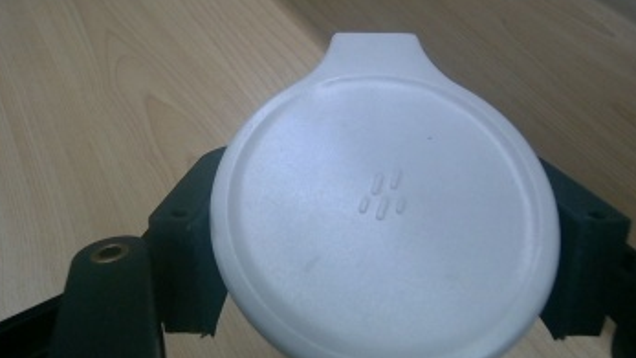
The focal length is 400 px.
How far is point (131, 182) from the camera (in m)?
0.307
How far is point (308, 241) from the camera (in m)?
0.079
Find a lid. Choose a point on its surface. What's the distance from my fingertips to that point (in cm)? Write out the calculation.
Where the fingertips would meet: pixel (363, 168), depth ~ 11.2 cm
Lid: pixel (383, 223), depth ~ 8.1 cm
Forward = object depth - fingertip depth = 8.1 - 11.2 = -3.1 cm
Right of the fingertips ~ 0.2 cm
Down from the fingertips ~ 0.9 cm
Distance = sqrt(forward**2 + right**2 + down**2) = sqrt((-3.1)**2 + 0.2**2 + 0.9**2) = 3.2 cm
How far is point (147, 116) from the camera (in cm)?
34.2
